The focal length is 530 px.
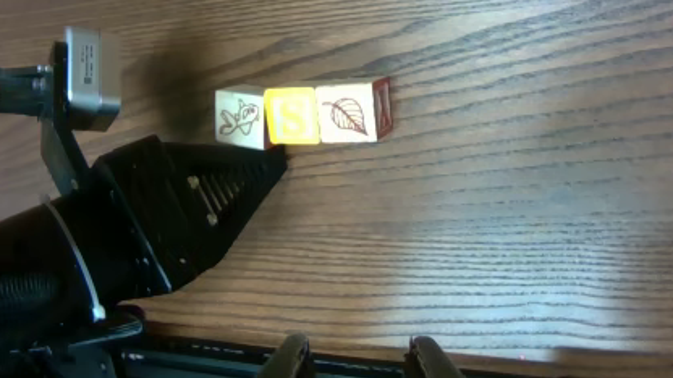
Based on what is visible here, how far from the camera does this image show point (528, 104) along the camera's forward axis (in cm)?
25.7

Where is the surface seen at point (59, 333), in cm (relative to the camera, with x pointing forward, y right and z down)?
(22.8, -11.7, 6.1)

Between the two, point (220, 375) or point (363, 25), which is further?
point (220, 375)

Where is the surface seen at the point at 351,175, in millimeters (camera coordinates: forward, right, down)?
(307, 9, -8)

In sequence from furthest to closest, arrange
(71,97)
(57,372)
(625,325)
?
(57,372) > (625,325) > (71,97)

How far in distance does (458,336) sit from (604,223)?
0.355 feet

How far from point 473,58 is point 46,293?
0.719 ft

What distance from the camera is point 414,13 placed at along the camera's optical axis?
264 mm

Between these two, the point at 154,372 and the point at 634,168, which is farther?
the point at 154,372

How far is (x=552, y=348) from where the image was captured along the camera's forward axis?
29.4 centimetres

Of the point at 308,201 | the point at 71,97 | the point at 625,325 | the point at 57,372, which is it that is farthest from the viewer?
the point at 57,372

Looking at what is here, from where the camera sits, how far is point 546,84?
251mm

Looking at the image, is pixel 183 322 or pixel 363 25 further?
pixel 183 322

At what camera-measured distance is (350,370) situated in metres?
0.334

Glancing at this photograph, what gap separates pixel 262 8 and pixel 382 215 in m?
0.137

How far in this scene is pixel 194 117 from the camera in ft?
1.100

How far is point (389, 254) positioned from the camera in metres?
0.314

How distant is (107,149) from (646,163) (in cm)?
33.4

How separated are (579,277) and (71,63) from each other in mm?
274

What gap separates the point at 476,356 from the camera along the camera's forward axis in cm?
31.3

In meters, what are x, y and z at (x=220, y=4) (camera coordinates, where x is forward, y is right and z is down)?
(0.304, -0.067, -0.108)

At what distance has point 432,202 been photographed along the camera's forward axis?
0.293 m

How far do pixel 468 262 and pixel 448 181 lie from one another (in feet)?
0.160
